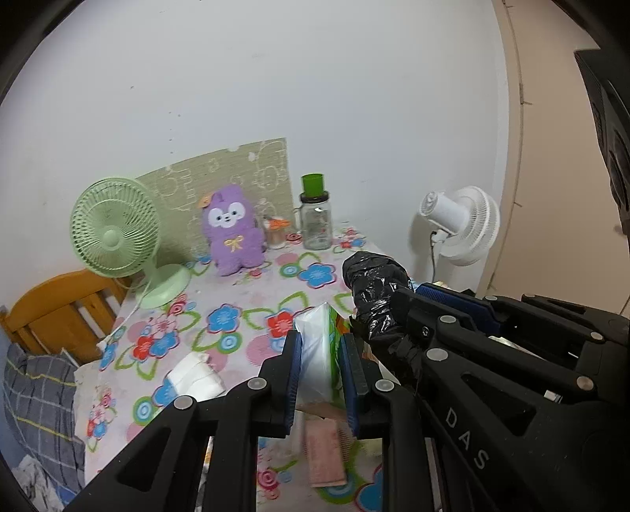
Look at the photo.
[request] Would you say the point at (284, 247) lies more than 0.28 m from where the camera is?
[reply] yes
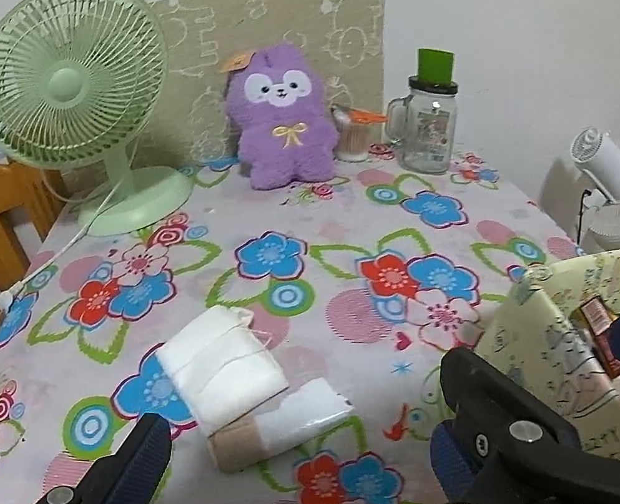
[request] Would you say the point at (352, 6) lies more than 1 m from where the camera is?
[reply] no
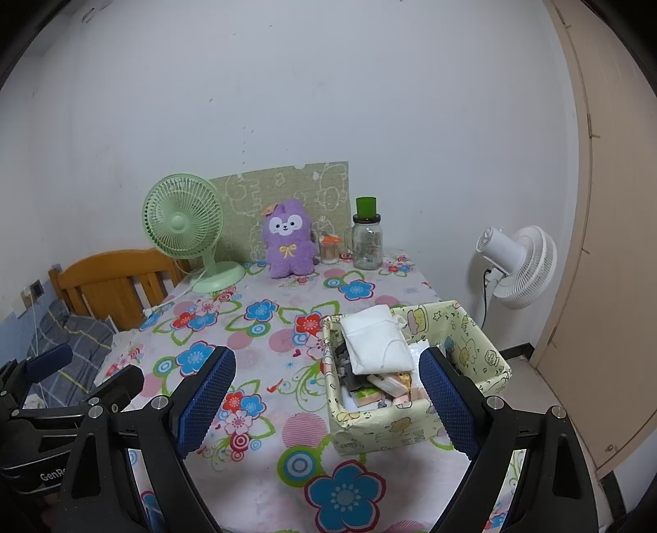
[request] Would you say the point at (325, 420) lies more than 0.44 m from where the camera is?
[reply] no
